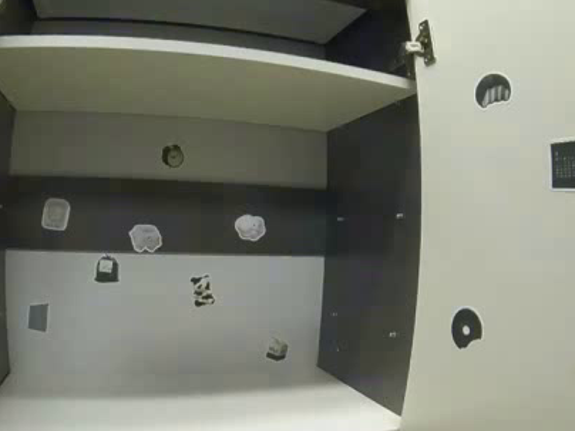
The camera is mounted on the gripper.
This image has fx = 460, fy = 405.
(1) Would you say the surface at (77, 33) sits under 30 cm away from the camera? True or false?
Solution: False.
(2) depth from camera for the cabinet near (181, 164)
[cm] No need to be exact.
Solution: About 64 cm from the camera.
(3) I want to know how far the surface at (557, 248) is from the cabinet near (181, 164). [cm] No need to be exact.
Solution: 50 cm or so.
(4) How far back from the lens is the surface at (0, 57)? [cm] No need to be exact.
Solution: It's 37 cm away.
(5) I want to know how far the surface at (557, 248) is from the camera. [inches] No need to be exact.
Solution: The surface at (557, 248) sits about 12 in away.
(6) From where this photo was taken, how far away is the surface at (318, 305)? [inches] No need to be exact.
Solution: 27 in, roughly.
